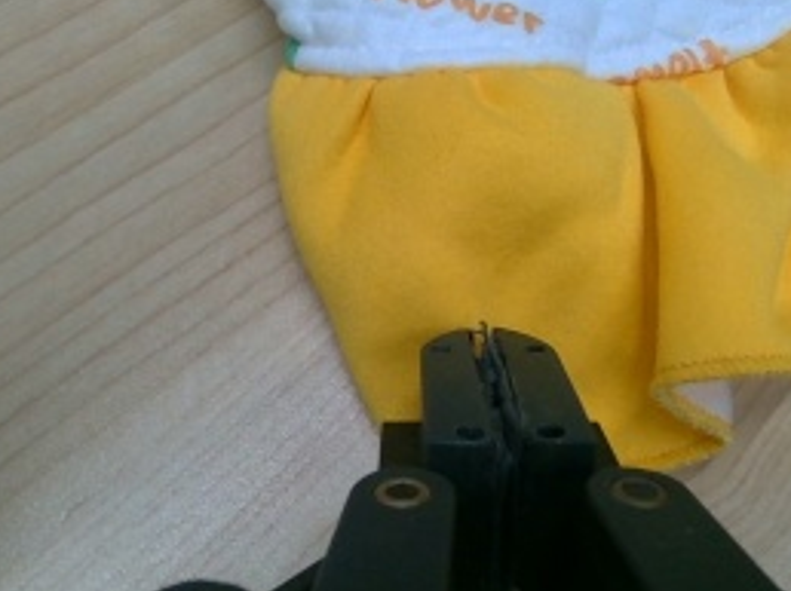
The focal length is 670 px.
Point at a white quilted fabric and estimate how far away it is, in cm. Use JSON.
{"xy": [372, 29], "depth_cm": 12.8}
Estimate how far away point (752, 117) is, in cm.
13.3
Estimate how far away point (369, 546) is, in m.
0.062
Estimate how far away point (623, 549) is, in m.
0.062
